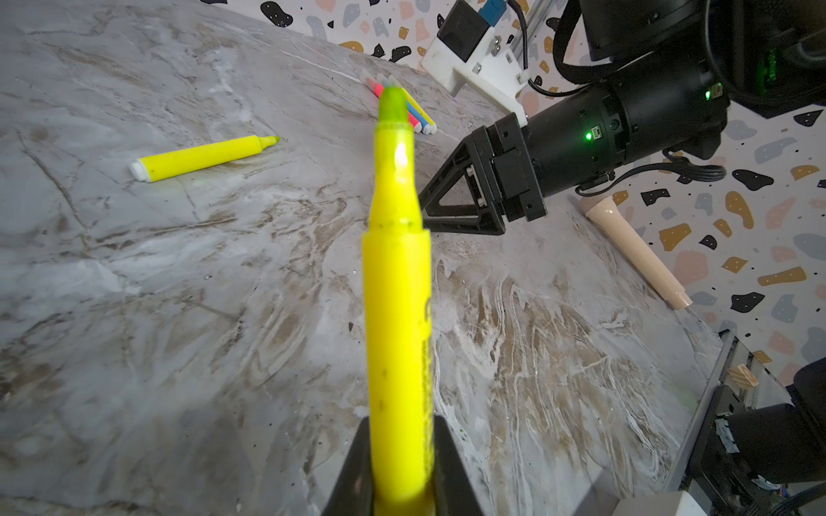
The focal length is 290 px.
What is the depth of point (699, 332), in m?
0.480
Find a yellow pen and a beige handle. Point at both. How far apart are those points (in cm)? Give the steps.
Yellow pen: pixel (398, 290), depth ≈ 5.7 cm
Beige handle: pixel (635, 250), depth ≈ 49.8 cm
Offset across the image ≈ 39.3 cm
Depth offset = 49.8 - 5.7 = 44.1 cm
Distance = sqrt(offset across the image^2 + depth offset^2) = sqrt(39.3^2 + 44.1^2) = 59.1 cm
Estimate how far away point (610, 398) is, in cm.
29.6
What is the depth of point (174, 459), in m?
0.139
